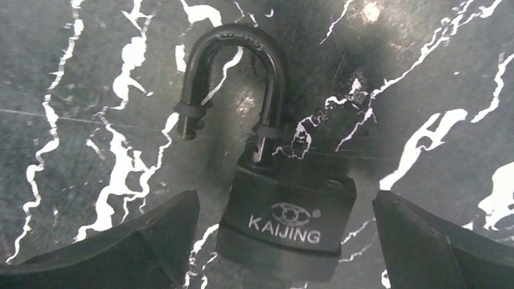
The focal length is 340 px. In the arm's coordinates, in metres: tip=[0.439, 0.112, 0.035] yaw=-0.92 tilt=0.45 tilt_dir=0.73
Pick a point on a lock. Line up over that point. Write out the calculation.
Lock: at (291, 198)
Going straight down, the gripper lands at: (286, 196)
Error right in the image ≈ 0.003 m
Error up in the image ≈ 0.005 m
Image right, in the arm's axes = (cos(yaw), sin(yaw)) = (cos(-0.92), sin(-0.92)) = (0.606, -0.796)
Image up, in the arm's axes = (-sin(yaw), cos(yaw)) = (0.796, 0.606)
Move = error right × image right + error up × image up = 0.003 × (0.606, -0.796) + 0.005 × (0.796, 0.606) = (0.006, 0.001) m
Goal = tip + move = (0.439, 0.112) + (0.006, 0.001) = (0.445, 0.113) m
Distance to move = √(0.006² + 0.001²) = 0.006 m
Lined up before the move (within 0.02 m)? 0.006 < 0.02, so yes
